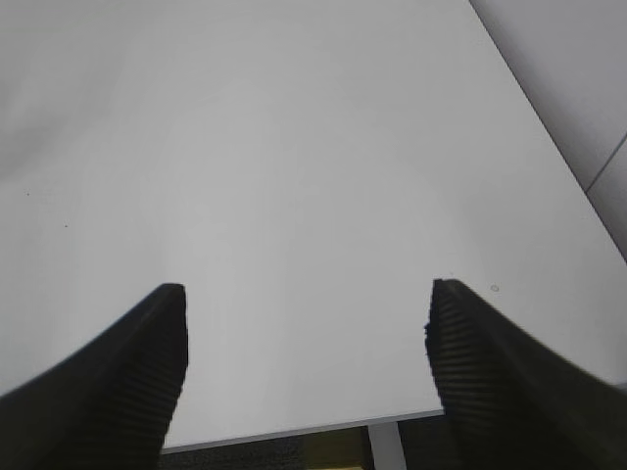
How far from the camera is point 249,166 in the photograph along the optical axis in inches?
18.24

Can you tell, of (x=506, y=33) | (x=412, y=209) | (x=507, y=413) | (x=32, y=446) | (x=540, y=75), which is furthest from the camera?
(x=506, y=33)

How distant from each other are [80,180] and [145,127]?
0.276ft

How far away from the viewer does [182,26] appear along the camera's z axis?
595 mm

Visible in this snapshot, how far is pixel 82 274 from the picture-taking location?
38.9 cm

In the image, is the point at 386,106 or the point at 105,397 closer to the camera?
the point at 105,397

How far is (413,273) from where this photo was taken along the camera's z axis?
399 mm

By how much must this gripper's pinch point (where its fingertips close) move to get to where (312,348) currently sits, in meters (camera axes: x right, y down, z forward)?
(-0.002, 0.073, 0.238)

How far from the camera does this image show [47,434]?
63 millimetres

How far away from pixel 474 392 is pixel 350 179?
37.0 cm

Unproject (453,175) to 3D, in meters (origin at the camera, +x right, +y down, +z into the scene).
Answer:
(0.132, -0.039, 0.463)

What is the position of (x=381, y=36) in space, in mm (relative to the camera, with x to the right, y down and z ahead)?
(81, -222, 596)

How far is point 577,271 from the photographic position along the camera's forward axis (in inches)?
15.78

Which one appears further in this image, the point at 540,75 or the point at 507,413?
the point at 540,75

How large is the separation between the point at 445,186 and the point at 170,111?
291 millimetres

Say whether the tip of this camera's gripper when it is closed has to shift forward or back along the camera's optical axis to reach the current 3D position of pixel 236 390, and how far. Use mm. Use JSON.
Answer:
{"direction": "forward", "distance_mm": 218}

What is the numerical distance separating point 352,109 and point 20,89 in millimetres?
355

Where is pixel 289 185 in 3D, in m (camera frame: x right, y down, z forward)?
(-0.025, -0.029, 0.452)

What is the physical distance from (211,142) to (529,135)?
32.5 cm

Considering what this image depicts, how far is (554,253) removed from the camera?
1.348 ft

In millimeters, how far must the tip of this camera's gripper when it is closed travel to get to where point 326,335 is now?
252

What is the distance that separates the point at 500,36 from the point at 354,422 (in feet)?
1.730

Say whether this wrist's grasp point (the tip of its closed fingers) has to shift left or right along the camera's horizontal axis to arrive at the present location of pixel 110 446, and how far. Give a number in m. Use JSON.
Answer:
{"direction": "left", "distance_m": 0.032}

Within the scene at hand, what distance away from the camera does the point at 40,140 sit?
47.3 centimetres

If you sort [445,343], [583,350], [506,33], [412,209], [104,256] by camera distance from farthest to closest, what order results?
[506,33] → [412,209] → [104,256] → [583,350] → [445,343]

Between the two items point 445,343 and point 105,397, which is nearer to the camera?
point 105,397

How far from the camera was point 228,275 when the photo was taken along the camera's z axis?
1.289ft
